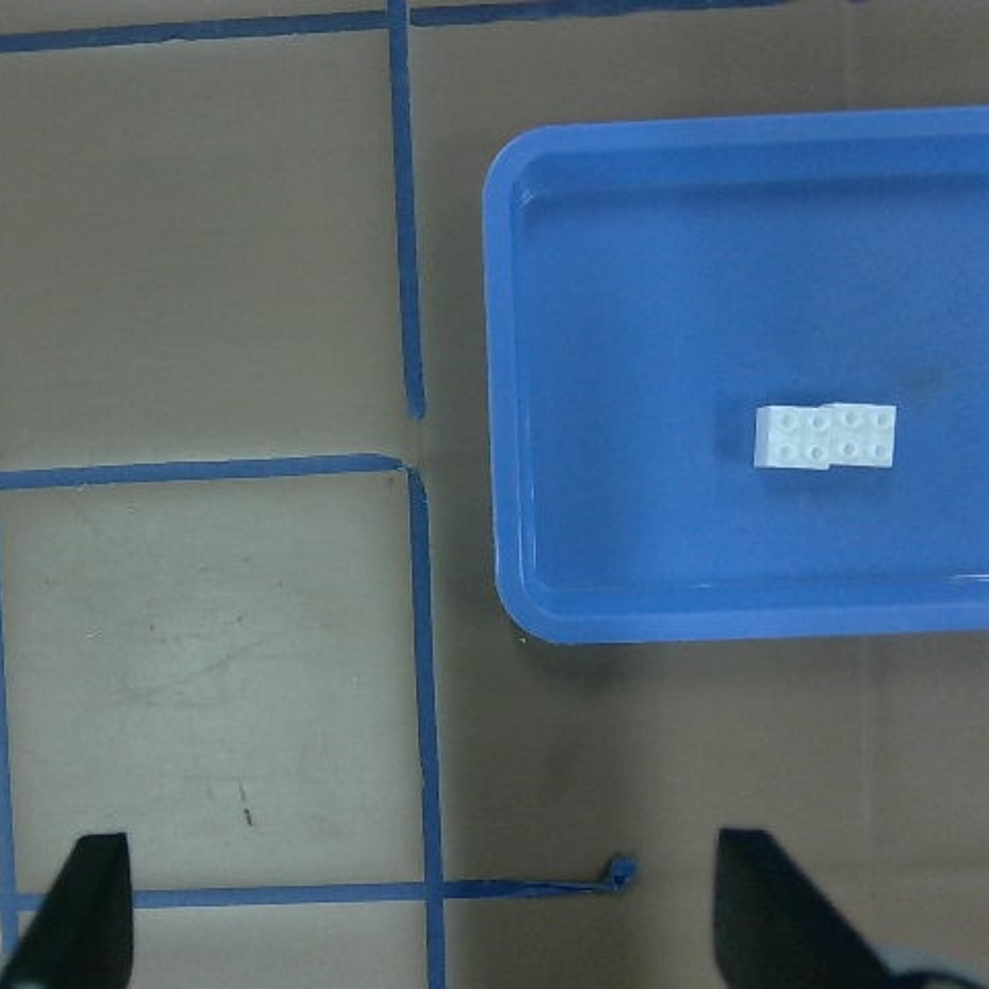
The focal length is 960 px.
What is the distance between the camera and the white block at (790, 431)? Answer: 49.8 centimetres.
Which way is the white block at (790, 431) from the gripper, left or right? Answer: Right.
